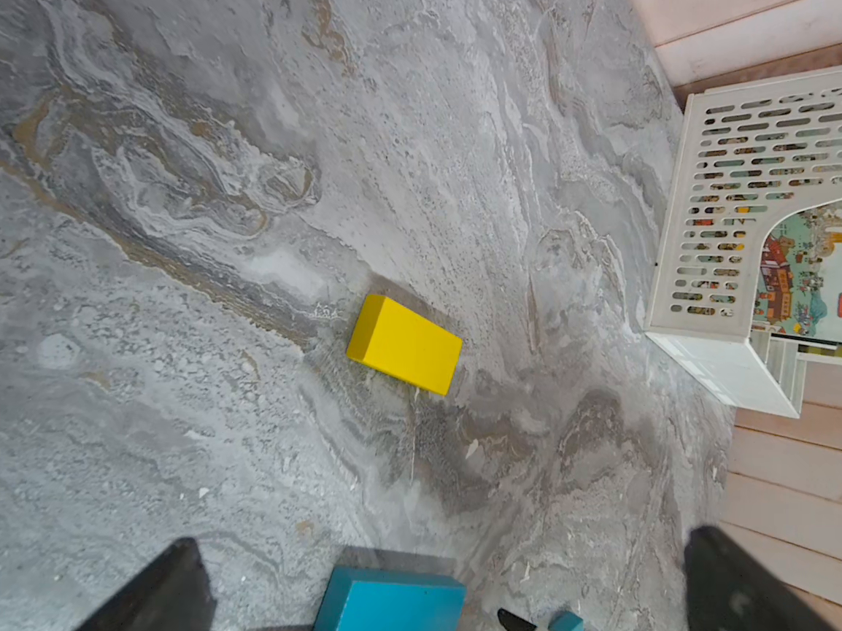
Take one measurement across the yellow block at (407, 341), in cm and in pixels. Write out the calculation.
True span: about 3.0 cm
Edges: (394, 376), (418, 315)
Span in pixels = sqrt((418 - 394)^2 + (376 - 315)^2) = 66 px
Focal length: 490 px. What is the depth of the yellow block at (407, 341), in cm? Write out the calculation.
Depth = focal length * true span / span in pixels = 490 * 3.0 / 66 = 22.3 cm
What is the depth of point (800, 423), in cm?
71.7
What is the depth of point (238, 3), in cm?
18.7
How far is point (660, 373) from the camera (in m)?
0.512
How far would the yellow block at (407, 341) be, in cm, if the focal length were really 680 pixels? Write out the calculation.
Depth = focal length * true span / span in pixels = 680 * 3.0 / 66 = 30.9 cm
